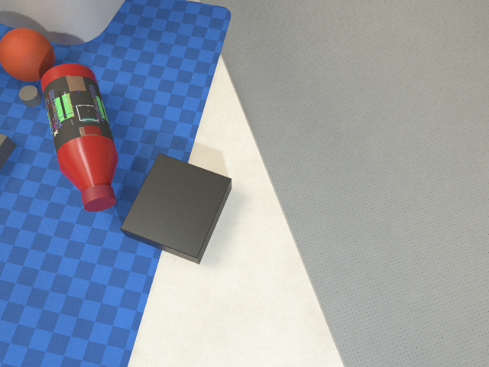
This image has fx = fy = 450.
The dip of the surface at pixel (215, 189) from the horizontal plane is 0 deg.
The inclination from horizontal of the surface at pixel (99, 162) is 43 deg.
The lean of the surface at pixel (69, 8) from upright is 0 deg.
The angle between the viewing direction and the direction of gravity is 23 deg.
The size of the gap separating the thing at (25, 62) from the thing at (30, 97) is 4 millimetres.
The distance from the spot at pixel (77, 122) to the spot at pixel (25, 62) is 107 millimetres.
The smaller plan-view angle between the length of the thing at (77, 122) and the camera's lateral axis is 70 deg.
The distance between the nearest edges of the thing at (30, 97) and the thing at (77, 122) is 16 millimetres.
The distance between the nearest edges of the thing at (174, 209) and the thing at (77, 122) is 16 millimetres.
